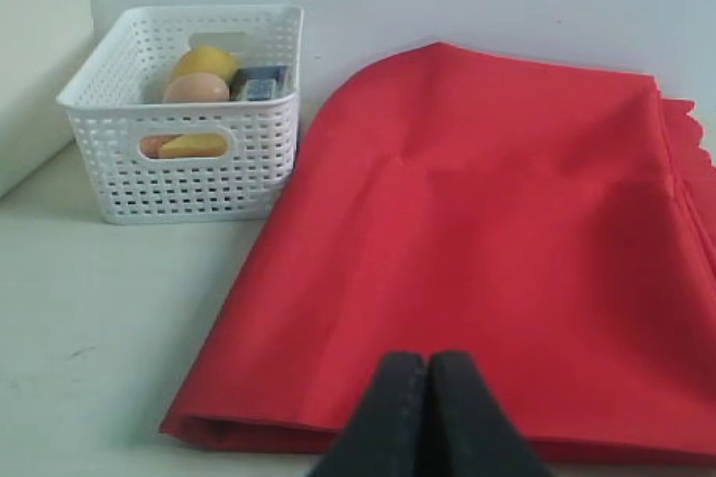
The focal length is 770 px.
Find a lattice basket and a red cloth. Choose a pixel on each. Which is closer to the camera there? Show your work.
Lattice basket: pixel (265, 41), depth ≈ 67.2 cm
Red cloth: pixel (534, 217), depth ≈ 51.1 cm
Comparison: 51.1 < 67.2
Closer to the camera: red cloth
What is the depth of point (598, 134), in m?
0.60
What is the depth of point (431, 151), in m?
0.58
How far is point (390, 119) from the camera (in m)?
0.60
